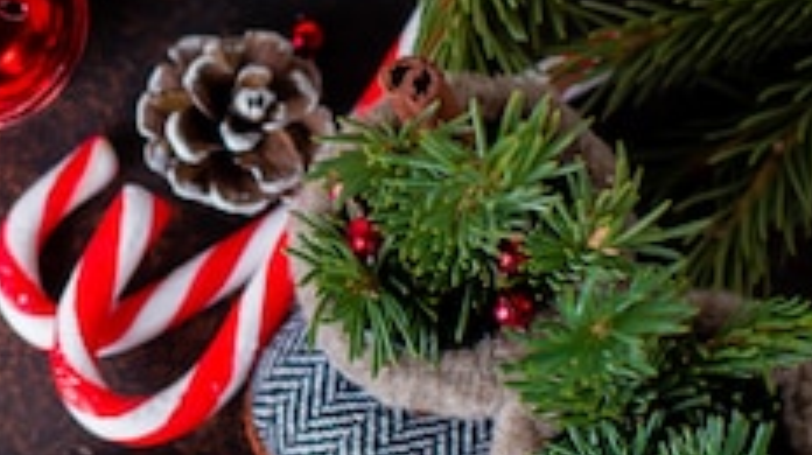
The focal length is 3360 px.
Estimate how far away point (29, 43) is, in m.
0.846
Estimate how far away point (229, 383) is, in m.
0.857
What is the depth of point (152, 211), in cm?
86.5
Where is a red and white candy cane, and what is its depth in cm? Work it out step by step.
Pixel: (159, 316)
Edge pixels: (68, 407), (285, 215)
Size in pixels = sqrt((285 - 68)^2 + (407 - 215)^2) = 290 px
Actual size ≈ 7.4 cm
Distance = focal length * actual size / size in pixels = 3360 * 7.4 / 290 = 85.7 cm
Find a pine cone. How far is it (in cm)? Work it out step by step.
Pixel: (232, 120)
Edge pixels: (141, 134), (320, 99)
Size in pixels = sqrt((320 - 141)^2 + (134 - 99)^2) = 182 px
Actual size ≈ 4.6 cm
Distance = focal length * actual size / size in pixels = 3360 * 4.6 / 182 = 84.9 cm
